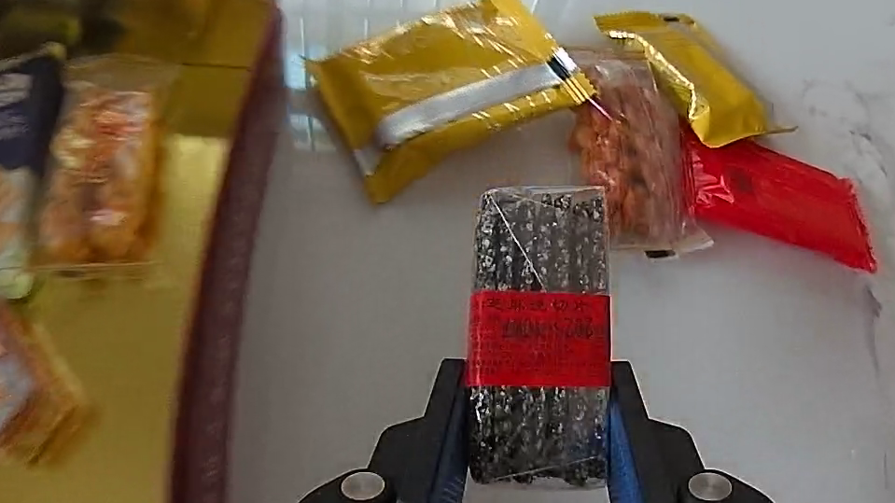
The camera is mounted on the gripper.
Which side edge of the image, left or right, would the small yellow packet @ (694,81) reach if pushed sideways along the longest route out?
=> left
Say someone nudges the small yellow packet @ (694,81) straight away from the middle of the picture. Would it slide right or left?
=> right
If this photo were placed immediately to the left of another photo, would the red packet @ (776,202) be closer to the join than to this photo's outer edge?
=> yes
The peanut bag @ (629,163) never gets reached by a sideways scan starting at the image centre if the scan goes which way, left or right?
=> left
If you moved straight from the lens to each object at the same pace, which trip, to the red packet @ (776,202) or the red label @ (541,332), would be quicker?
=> the red label
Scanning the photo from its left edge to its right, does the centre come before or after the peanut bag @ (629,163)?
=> before
